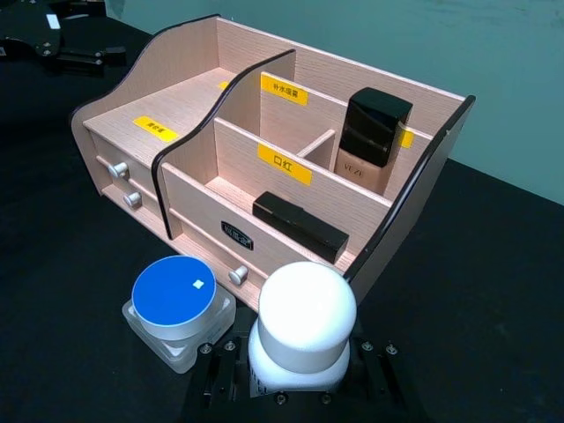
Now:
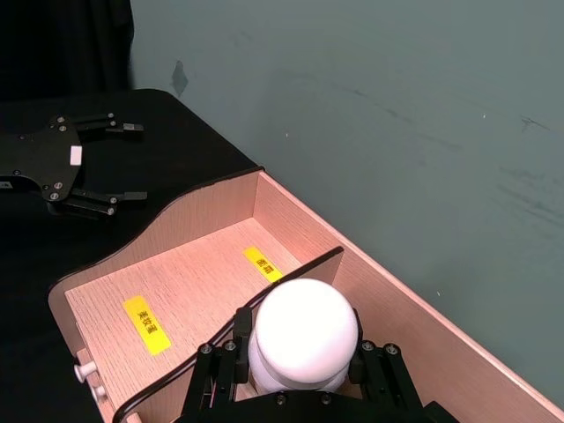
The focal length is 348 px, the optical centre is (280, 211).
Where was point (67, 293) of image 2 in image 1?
[85, 122]
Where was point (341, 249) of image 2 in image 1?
[293, 50]
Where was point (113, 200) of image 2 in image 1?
[97, 54]
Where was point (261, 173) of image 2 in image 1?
[218, 18]
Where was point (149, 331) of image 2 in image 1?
[159, 131]
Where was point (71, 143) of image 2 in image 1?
[45, 12]
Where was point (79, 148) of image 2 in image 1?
[54, 16]
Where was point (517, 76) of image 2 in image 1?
out of view
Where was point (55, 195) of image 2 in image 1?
[48, 51]
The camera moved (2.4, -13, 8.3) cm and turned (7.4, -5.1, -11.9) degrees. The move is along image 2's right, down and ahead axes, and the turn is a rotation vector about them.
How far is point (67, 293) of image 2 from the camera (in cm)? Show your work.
Same point in image 1: (85, 122)
Lens distortion: small
Without the rotation = (85, 122) rotated by (-7.4, 5.1, 11.9) degrees = (145, 139)
Disparity in y = 139 - 293 = -154 px
Pixels from centre = 139 - 211 = -72 px
Depth = (focal length * move down - pixels from centre * move ahead) / disparity = (348 * (-13) - (-72) * 8.3) / (-154) = (-4524 - (-597.6)) / (-154) = -3926.4 / (-154) = 25.5 cm
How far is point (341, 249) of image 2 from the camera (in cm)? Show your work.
Same point in image 1: (293, 50)
Lens distortion: small
Without the rotation = (293, 50) rotated by (-7.4, 5.1, 11.9) degrees = (350, 109)
Disparity in y = 109 - 249 = -140 px
Pixels from centre = 109 - 211 = -102 px
Depth = (focal length * move down - pixels from centre * move ahead) / disparity = (348 * (-13) - (-102) * 8.3) / (-140) = (-4524 - (-846.6)) / (-140) = -3677.4 / (-140) = 26.3 cm
